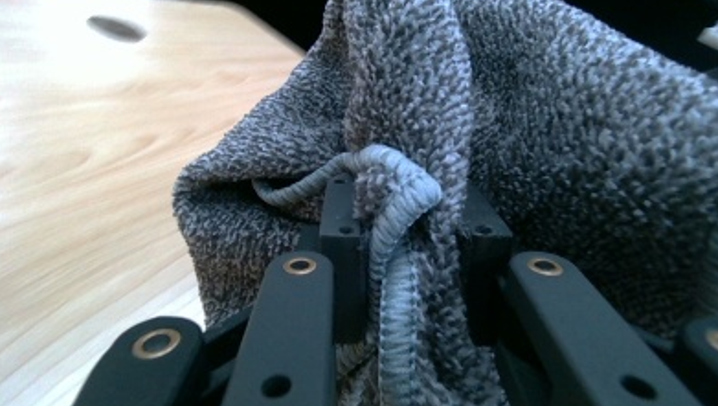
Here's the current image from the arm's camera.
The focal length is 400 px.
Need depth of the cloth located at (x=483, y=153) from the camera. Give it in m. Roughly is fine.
0.10

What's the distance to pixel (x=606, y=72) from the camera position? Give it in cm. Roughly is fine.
9

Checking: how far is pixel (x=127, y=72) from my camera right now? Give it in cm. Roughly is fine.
34

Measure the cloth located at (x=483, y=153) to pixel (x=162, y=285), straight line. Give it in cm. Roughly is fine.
18

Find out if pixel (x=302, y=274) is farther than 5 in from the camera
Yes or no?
No.

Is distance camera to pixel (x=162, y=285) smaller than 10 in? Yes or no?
Yes.

